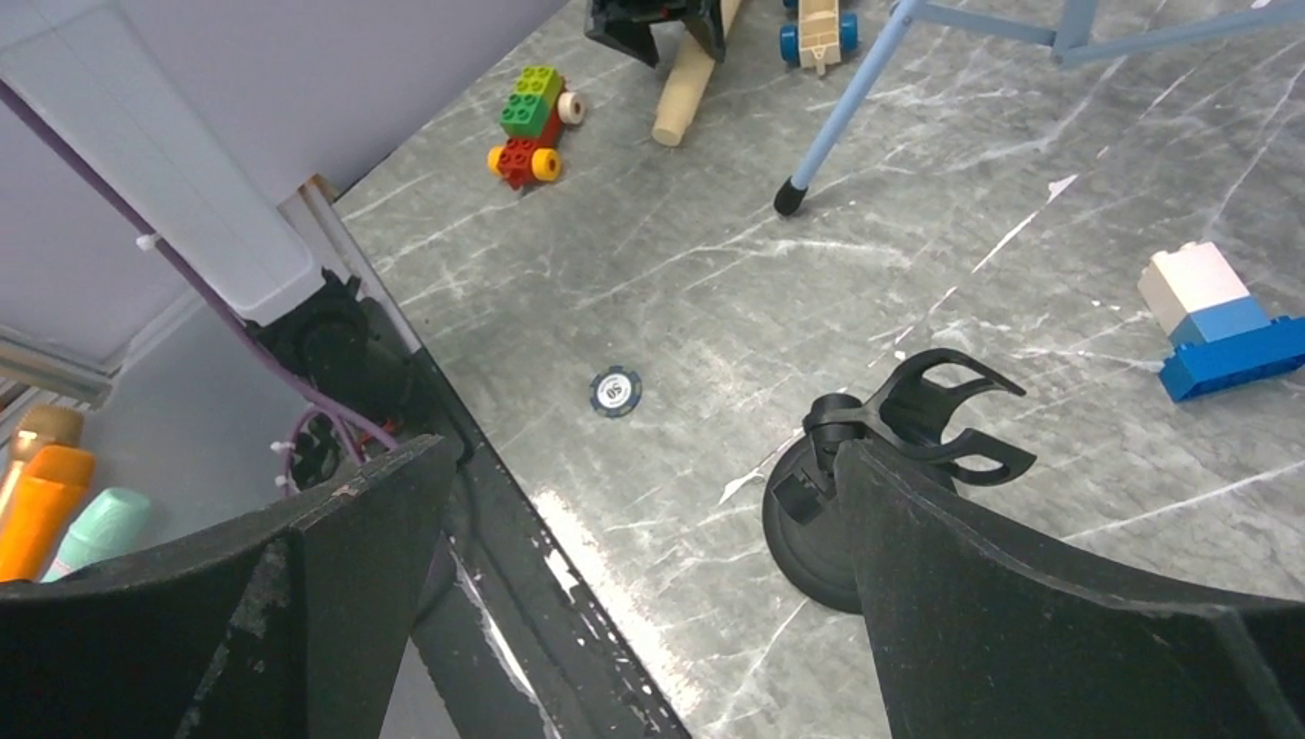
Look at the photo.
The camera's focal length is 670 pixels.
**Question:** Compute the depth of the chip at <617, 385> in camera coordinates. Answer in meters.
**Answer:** 0.491 meters.

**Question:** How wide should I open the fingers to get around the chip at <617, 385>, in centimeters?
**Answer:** 3.8 centimeters.

